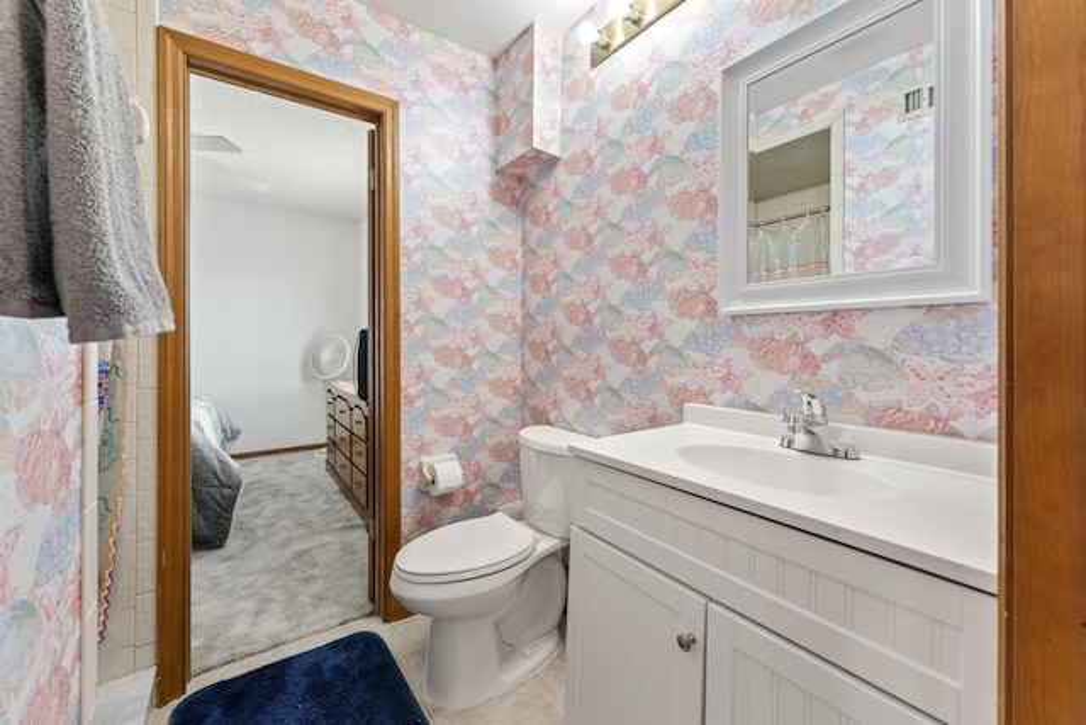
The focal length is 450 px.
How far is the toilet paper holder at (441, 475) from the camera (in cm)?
178.8
